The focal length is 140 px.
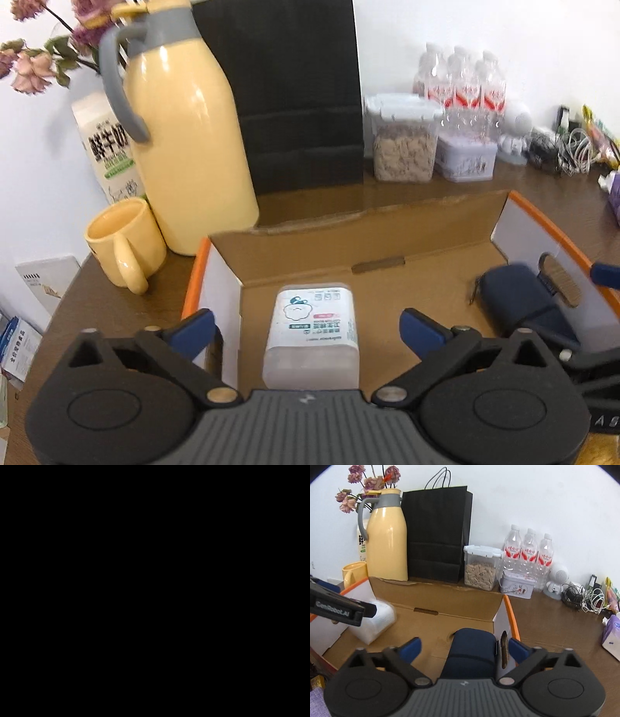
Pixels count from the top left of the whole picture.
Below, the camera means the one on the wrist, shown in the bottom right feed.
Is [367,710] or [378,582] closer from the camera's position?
[367,710]

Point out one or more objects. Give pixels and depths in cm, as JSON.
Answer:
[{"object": "navy pouch", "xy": [471, 651], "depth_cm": 19.7}, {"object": "table", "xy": [552, 625], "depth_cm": 32.4}]

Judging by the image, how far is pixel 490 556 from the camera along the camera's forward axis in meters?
0.389

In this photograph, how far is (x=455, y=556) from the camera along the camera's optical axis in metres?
0.445

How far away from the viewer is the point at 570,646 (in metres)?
0.260

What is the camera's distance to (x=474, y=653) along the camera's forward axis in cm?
19.4

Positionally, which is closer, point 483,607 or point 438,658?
point 438,658

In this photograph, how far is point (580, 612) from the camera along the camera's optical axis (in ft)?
1.343

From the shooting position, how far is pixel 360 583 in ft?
0.881

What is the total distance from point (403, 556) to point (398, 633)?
260mm

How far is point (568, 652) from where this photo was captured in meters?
0.074

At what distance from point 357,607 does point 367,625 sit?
126 millimetres

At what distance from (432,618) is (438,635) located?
51mm

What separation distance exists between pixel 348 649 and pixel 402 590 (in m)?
0.177

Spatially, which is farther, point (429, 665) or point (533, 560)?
point (533, 560)

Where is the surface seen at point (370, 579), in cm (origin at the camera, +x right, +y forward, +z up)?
(-23.2, 29.6, 6.3)

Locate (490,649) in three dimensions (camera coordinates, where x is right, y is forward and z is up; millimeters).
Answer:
(36, 205, -66)

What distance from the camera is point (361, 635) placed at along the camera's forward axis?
203 mm
